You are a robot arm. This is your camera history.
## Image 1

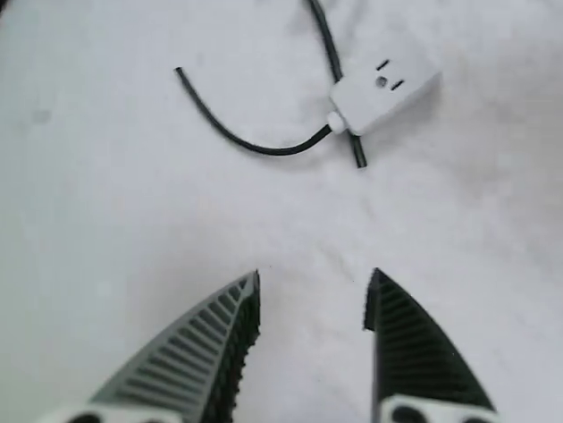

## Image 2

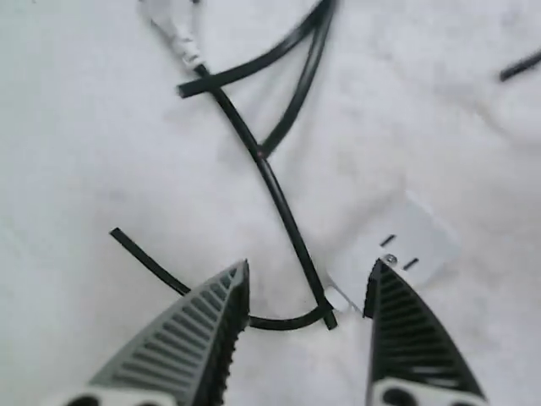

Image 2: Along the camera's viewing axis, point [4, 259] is 0.225 m out.
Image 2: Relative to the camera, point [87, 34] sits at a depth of 0.185 m.
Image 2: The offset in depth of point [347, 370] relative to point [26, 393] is -0.061 m.
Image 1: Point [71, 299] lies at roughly 0.320 m from the camera.
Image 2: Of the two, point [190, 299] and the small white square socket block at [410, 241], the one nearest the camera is point [190, 299].
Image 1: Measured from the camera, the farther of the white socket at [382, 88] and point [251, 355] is point [251, 355].
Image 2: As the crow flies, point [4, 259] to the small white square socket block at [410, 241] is 0.226 m.
